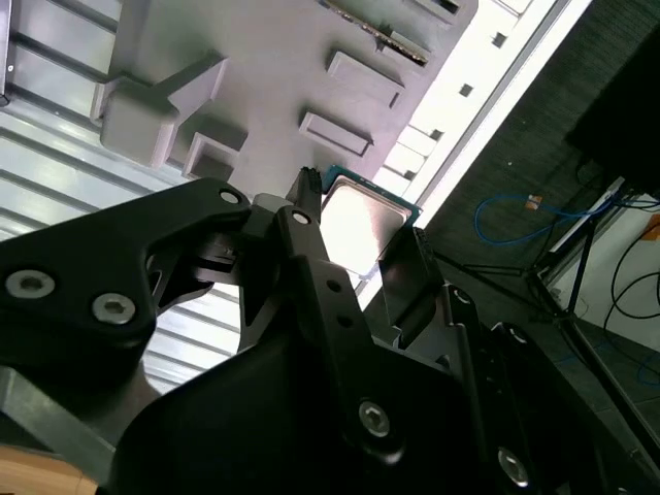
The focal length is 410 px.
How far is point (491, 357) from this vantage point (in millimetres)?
94

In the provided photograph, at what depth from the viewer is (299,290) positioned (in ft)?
0.29

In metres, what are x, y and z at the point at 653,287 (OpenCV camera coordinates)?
(1.073, 0.139, 1.335)

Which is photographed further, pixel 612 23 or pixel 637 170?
pixel 612 23

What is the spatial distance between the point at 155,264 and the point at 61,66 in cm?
30.5

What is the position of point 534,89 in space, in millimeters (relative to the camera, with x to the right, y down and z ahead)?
(568, -431, 1118)

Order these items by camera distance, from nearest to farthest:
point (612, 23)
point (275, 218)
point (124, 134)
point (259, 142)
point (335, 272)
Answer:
point (335, 272)
point (275, 218)
point (124, 134)
point (259, 142)
point (612, 23)

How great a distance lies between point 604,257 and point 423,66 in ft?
4.20

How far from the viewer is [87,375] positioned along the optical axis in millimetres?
64

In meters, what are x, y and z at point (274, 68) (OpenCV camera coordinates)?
(-0.040, -0.130, 0.298)

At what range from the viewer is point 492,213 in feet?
4.38

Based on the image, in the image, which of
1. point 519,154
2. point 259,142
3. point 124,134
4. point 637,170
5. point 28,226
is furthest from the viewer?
point 519,154

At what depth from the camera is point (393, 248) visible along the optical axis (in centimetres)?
15.3

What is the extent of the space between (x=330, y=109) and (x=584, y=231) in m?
1.10

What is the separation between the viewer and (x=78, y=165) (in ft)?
1.14

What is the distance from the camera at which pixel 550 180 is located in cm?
126.7

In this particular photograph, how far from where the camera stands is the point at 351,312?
0.09 metres

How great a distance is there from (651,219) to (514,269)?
1.369 ft

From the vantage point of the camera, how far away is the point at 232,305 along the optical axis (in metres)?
0.43

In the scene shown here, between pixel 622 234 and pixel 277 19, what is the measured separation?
4.329 ft

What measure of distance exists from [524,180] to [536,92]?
0.27m

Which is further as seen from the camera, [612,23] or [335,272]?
[612,23]

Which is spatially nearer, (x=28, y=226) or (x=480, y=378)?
(x=480, y=378)
